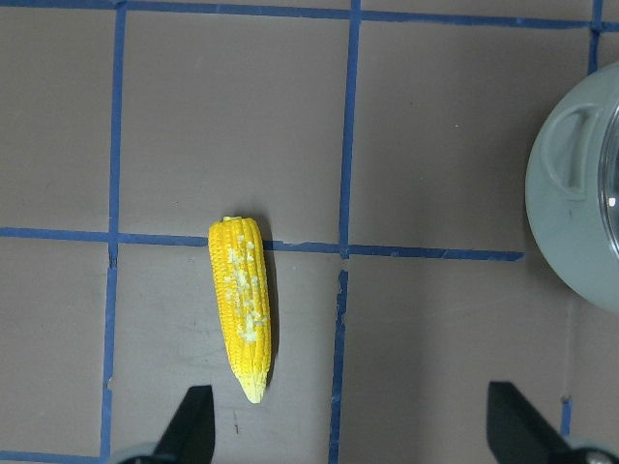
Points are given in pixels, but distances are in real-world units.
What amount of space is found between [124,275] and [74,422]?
0.541 feet

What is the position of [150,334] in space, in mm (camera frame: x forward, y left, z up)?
(468, 169, -106)

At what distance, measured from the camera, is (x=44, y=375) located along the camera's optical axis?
18.51 inches

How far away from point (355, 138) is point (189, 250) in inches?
8.14

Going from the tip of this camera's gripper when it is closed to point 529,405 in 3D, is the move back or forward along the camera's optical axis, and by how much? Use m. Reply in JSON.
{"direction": "back", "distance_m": 0.033}

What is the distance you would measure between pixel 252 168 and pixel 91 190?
16.9cm

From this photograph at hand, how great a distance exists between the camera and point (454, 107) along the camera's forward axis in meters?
0.455

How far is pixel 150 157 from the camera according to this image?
46.2 centimetres

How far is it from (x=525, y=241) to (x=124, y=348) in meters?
0.429

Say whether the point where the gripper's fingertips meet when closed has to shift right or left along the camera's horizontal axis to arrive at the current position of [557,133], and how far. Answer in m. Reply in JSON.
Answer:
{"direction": "right", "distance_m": 0.181}

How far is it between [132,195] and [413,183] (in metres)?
0.289

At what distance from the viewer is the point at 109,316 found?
46.8 centimetres

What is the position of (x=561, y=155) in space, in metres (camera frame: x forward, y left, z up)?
(0.351, -0.195, 0.062)

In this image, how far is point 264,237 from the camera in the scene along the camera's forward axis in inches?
18.26

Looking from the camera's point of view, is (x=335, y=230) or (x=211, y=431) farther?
(x=335, y=230)

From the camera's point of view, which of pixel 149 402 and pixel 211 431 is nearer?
pixel 211 431

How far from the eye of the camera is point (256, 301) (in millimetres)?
426

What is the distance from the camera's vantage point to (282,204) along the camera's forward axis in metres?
0.462

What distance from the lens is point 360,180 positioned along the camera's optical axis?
0.459 m

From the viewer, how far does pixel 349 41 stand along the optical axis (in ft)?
1.493

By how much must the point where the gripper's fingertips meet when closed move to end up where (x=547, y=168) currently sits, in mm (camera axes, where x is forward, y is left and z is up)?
(175, -164, 106)

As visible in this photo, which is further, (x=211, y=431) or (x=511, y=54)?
(x=511, y=54)

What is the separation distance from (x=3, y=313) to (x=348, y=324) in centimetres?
36.2

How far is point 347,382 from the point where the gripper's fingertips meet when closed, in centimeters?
32.1

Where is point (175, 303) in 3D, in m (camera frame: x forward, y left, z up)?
(0.467, 0.142, -0.072)
